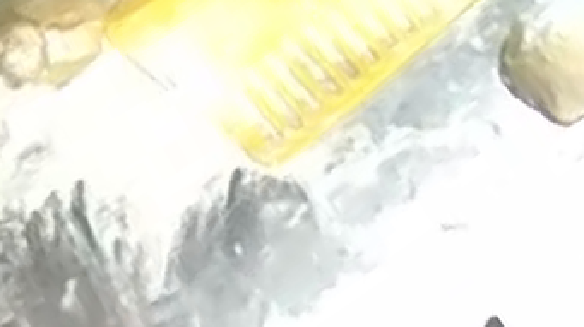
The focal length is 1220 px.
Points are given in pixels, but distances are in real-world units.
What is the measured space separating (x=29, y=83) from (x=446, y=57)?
0.193 metres

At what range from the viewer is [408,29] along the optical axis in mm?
569

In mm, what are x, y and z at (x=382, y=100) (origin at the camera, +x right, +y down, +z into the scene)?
(42, -29, 561)

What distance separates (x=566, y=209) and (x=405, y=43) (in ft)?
0.345

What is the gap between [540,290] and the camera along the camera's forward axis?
0.539 m

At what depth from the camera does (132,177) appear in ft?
1.810

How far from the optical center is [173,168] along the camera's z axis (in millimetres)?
552

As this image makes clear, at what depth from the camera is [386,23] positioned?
1.870 ft

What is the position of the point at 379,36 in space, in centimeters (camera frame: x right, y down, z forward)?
(4.1, -5.9, 56.9)

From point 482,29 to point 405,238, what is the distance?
10.7cm

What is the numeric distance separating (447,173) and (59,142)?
178mm

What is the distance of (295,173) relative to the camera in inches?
21.81

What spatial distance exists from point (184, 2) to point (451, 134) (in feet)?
0.459

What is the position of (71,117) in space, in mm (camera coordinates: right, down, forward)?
(-102, -21, 562)

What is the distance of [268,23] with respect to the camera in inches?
22.54

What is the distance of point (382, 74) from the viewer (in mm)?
565

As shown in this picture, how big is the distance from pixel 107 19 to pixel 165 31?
1.12 inches

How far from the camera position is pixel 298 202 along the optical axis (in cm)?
55.1
